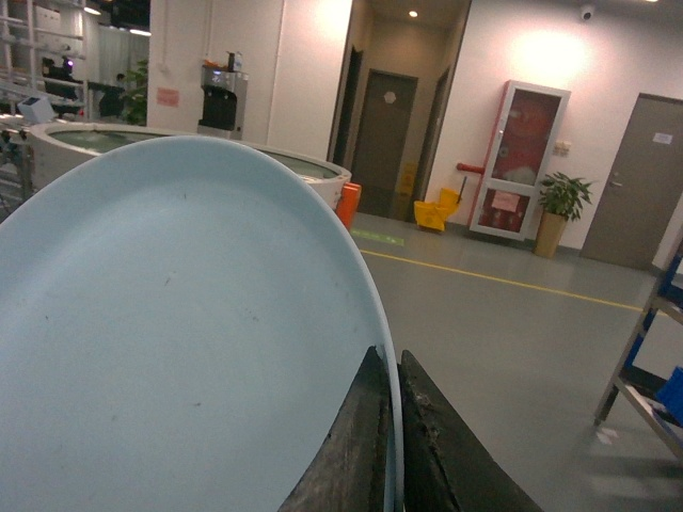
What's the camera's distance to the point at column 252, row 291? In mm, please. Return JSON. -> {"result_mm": 129}
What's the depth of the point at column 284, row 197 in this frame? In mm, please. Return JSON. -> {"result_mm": 126}
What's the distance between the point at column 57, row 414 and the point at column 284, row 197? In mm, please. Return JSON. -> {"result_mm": 97}
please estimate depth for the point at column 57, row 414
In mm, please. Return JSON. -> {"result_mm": 132}
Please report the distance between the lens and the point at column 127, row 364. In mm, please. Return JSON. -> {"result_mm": 132}
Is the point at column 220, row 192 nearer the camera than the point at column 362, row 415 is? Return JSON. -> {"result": false}
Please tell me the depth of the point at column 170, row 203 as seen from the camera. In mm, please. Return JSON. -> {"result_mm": 147}
